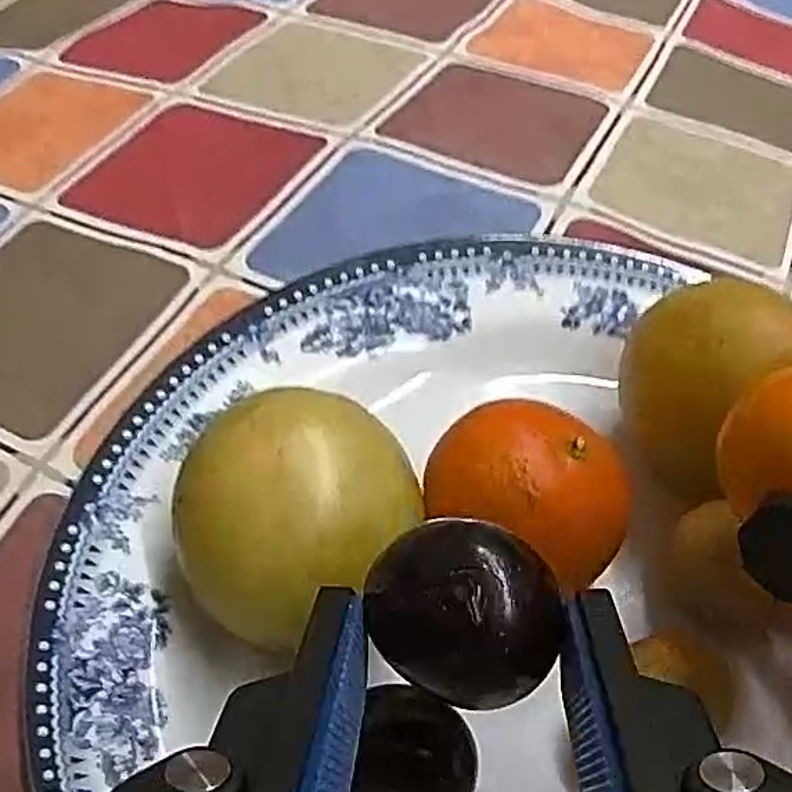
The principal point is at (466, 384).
Prompt: Output the position of the dark plum relative to the camera: x, y, z in cm, axes x right, y up, z backward.
Response: (0.0, -3.0, -10.7)

